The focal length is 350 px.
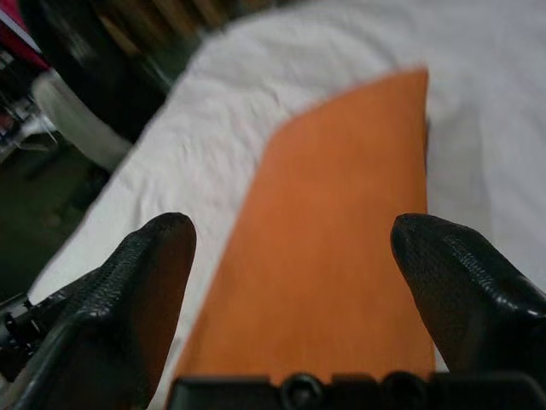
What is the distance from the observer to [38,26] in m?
0.890

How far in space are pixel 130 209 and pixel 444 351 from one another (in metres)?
0.725

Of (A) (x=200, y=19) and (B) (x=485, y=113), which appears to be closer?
(B) (x=485, y=113)

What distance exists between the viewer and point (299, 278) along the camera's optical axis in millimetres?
251

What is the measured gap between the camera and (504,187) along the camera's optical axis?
12.93 inches

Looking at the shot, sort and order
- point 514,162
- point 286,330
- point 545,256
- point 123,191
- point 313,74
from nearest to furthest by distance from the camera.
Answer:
1. point 286,330
2. point 545,256
3. point 514,162
4. point 313,74
5. point 123,191

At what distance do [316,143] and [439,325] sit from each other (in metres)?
0.289

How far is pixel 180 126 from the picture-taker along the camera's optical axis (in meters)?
0.853

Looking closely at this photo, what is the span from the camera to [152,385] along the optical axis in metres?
0.071

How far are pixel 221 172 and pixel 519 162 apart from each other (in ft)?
1.409

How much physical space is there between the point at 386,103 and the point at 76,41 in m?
0.996

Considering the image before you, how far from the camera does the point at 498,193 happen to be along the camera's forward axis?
12.91 inches

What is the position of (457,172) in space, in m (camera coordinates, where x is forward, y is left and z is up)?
(0.368, -0.197, 0.033)

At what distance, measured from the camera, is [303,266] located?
10.04 inches

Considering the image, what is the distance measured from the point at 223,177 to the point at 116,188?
0.404 m

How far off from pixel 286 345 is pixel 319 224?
9.5cm

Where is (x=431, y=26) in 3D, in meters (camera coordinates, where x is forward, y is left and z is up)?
(0.555, -0.255, 0.287)

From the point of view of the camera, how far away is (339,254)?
249 millimetres

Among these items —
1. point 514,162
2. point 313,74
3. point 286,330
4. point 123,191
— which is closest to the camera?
point 286,330

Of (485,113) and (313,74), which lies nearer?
(485,113)

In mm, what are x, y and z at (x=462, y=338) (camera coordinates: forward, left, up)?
(70, -39, -28)

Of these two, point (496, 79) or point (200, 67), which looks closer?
point (496, 79)

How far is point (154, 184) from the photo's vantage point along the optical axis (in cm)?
72.7
